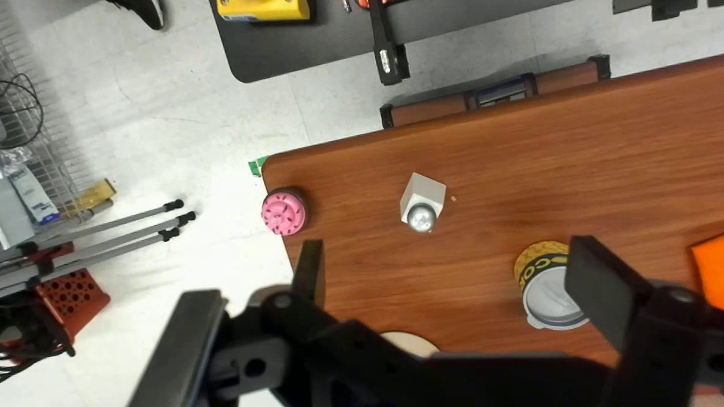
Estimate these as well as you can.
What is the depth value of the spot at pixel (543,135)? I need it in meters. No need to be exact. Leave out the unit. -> 0.4
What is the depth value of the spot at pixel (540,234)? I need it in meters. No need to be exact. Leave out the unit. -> 0.4
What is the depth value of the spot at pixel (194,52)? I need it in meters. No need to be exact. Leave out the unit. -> 1.2
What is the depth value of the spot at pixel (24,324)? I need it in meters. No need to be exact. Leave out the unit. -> 1.4
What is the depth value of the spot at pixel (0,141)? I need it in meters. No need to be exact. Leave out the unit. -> 1.3
